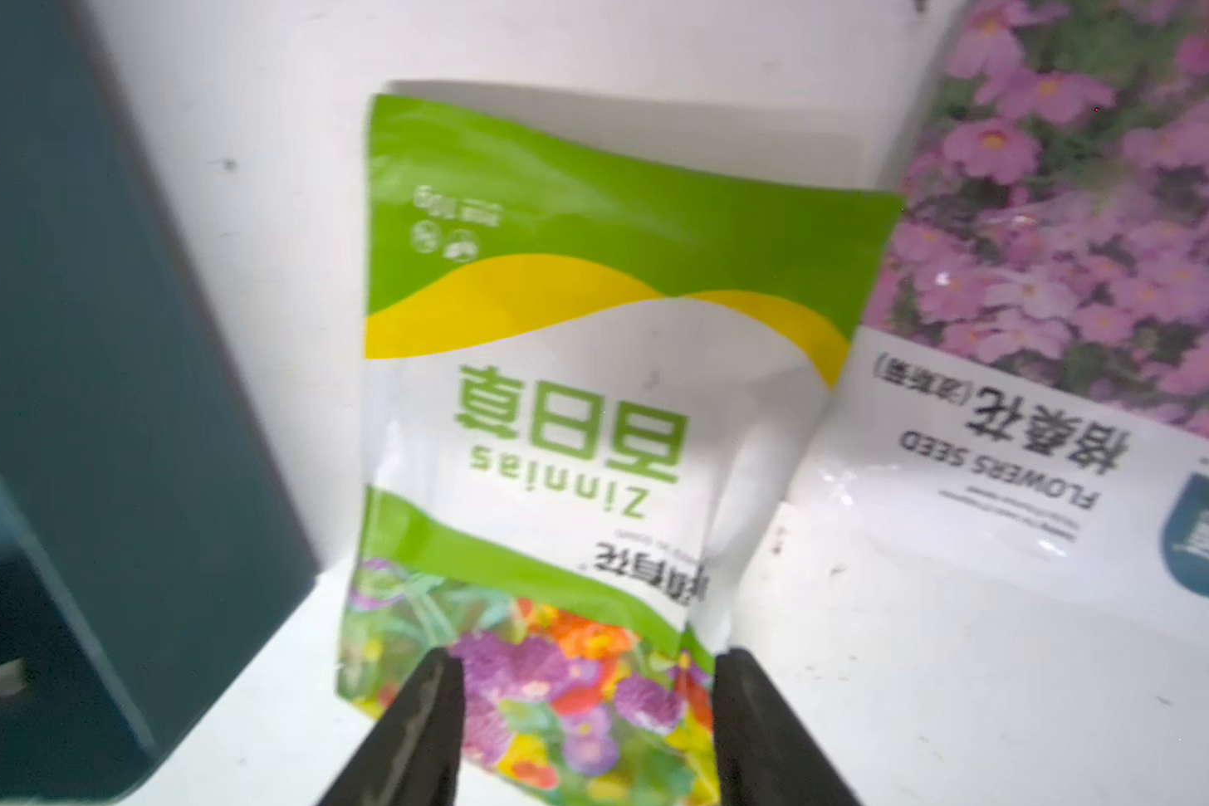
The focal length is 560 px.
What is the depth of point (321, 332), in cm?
15.0
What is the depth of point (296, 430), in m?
0.161
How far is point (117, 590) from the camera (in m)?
0.121
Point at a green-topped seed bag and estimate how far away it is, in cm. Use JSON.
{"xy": [613, 310], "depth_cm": 13.0}
